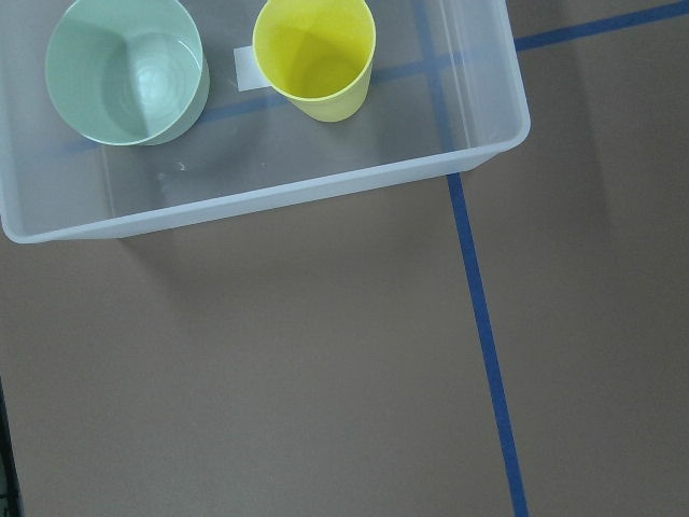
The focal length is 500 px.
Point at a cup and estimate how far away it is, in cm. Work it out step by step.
Location: (127, 81)
Edge pixels: (46, 72), (208, 72)
Span in pixels = 208 − 46 = 162 px
True span ≈ 12.0 cm
Distance = focal length × true span / span in pixels = 500 × 12.0 / 162 = 37.0 cm
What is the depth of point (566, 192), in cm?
36.9
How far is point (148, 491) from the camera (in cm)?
39.4
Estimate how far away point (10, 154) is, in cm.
31.9
